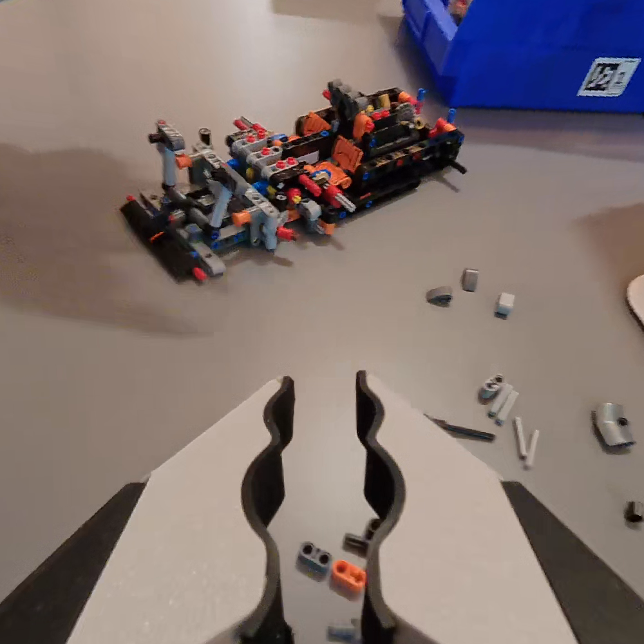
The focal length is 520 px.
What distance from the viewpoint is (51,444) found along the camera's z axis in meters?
0.235

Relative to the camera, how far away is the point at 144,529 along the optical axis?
0.078 meters

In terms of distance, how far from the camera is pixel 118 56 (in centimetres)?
50.0

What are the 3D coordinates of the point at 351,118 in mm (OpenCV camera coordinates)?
(19, -123, 372)

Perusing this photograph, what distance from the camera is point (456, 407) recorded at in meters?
0.275

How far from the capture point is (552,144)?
0.480 metres

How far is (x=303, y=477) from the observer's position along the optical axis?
23.6cm

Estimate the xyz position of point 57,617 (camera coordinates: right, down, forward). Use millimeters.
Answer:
(-35, 40, 62)

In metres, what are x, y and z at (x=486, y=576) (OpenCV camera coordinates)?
(0.024, 0.038, 0.070)

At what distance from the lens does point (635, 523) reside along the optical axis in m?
0.236

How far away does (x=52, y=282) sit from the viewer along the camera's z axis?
0.307 meters

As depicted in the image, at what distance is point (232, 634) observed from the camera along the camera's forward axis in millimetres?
60
